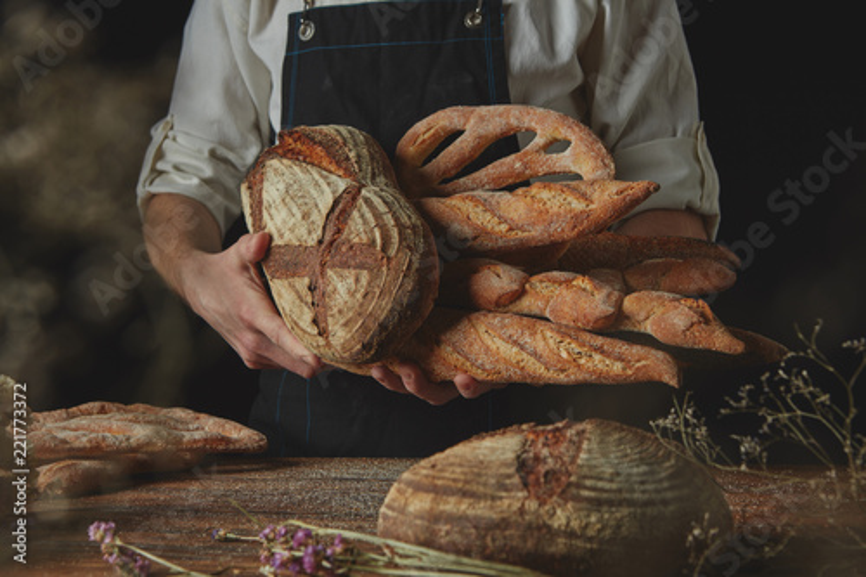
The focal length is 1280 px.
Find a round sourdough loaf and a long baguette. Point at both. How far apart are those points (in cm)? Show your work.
Round sourdough loaf: at (340, 243), depth ~ 125.8 cm
Long baguette: at (527, 352), depth ~ 127.3 cm
Offset across the image ~ 21.4 cm
Depth offset = 127.3 - 125.8 = 1.5 cm
Distance = sqrt(offset across the image**2 + depth offset**2) = sqrt(21.4**2 + 1.5**2) = 21.5 cm
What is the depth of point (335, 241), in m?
1.263
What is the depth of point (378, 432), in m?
1.716
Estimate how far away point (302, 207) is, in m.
1.285
